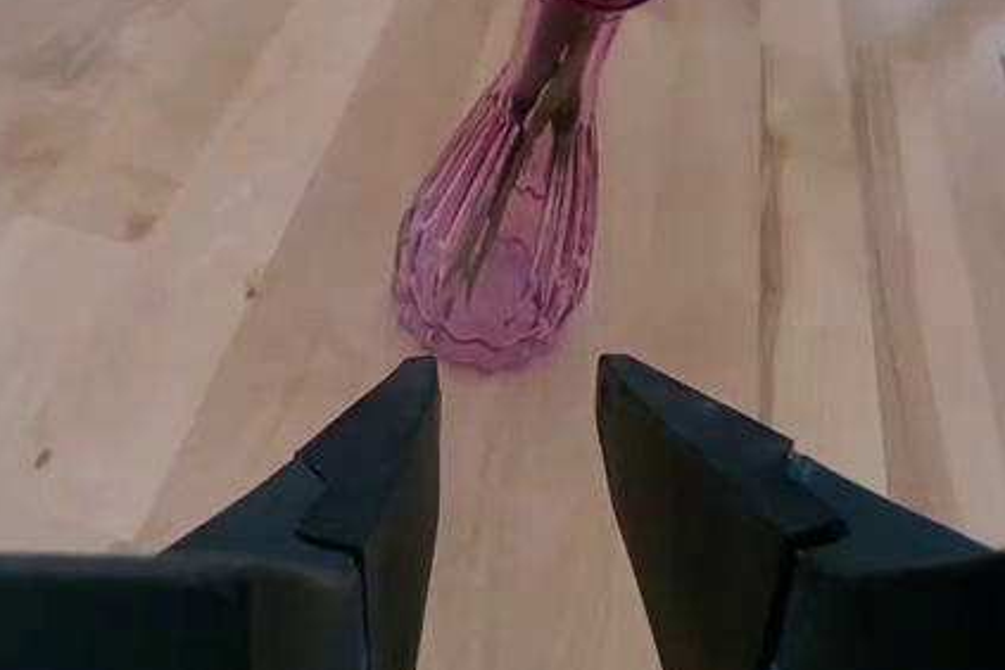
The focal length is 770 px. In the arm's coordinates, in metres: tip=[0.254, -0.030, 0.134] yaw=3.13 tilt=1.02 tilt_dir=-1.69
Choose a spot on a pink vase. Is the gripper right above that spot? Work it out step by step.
Pink vase: at (497, 226)
Spot straight below the gripper: (388, 636)
Gap right in the picture ≈ 0.019 m
Gap up in the picture ≈ 0.100 m
Picture right, in the arm's axes = (cos(yaw), sin(yaw)) = (cos(3.13), sin(3.13)) = (-1.000, 0.012)
Picture up, in the arm's axes = (-sin(yaw), cos(yaw)) = (-0.012, -1.000)
Move = gap right × picture right + gap up × picture up = 0.019 × (-1.000, 0.012) + 0.100 × (-0.012, -1.000) = (-0.020, -0.100) m
Target = tip + move = (0.254, -0.030) + (-0.020, -0.100) = (0.234, -0.130) m
Distance to move = √((-0.020)² + (-0.100)²) = 0.102 m
Lined up (within 0.02 m)? 0.102 ≥ 0.02, so no
